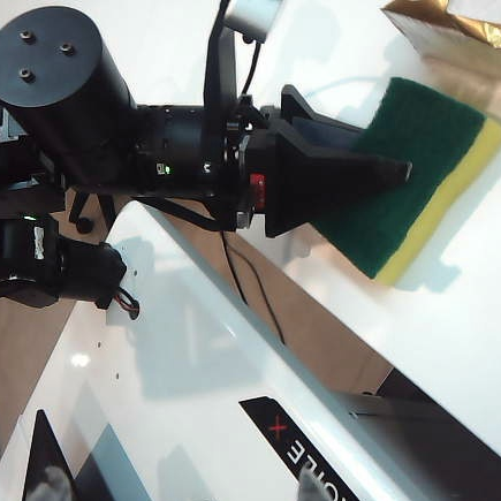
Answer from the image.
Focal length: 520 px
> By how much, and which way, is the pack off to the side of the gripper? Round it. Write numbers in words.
right by twelve centimetres
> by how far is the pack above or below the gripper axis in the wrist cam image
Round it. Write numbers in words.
up by five centimetres
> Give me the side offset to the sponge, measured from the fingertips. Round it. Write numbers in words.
right by eleven centimetres
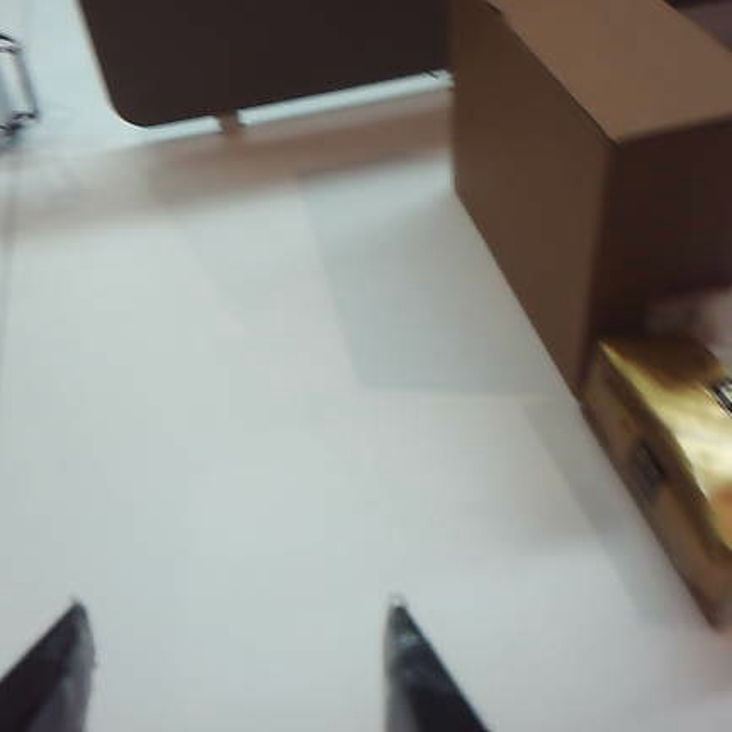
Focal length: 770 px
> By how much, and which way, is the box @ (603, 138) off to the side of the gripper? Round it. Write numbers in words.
right by fourteen centimetres
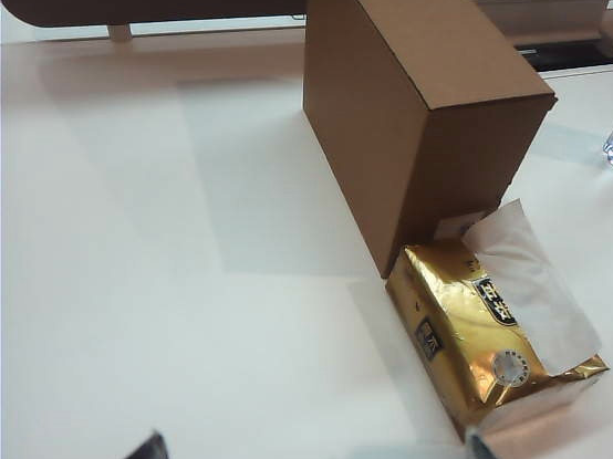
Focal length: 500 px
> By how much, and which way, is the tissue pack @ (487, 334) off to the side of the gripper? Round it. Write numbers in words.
right by nine centimetres
